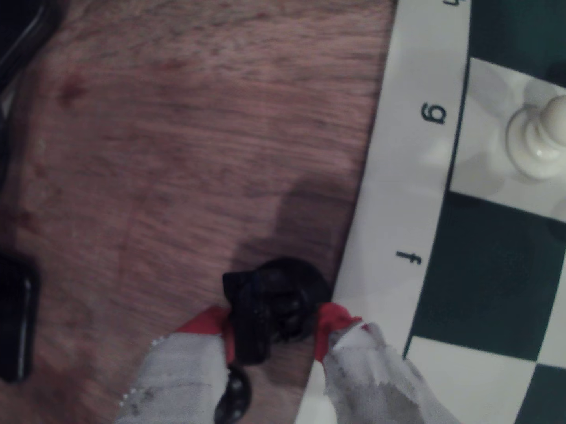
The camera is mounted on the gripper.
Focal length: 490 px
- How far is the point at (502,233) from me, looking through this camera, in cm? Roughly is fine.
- 11 cm.
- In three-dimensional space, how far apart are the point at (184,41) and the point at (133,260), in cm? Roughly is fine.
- 7 cm.
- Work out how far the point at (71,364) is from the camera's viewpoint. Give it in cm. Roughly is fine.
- 14 cm.
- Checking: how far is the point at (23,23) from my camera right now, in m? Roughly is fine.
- 0.14 m.
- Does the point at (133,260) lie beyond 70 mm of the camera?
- Yes.
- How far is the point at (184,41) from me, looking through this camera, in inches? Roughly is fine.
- 5 in.
